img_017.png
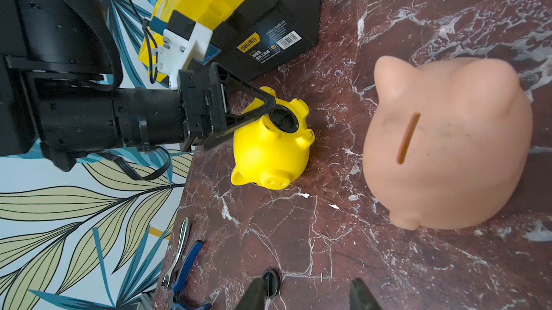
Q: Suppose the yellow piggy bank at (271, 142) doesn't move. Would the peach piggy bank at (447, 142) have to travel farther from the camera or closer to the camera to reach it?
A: Farther.
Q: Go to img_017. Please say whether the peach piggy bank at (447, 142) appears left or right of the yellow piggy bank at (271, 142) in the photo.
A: Right.
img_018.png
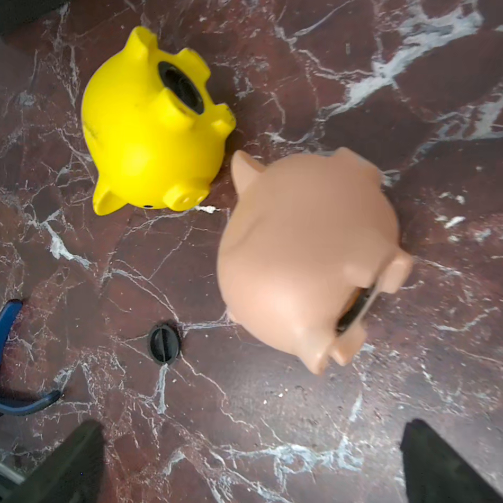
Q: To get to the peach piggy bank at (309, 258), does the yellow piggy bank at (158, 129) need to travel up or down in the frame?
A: Down.
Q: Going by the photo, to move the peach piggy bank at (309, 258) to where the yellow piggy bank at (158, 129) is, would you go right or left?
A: Left.
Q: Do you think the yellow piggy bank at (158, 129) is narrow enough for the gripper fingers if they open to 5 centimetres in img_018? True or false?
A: False.
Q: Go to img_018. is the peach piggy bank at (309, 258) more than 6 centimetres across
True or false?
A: True.
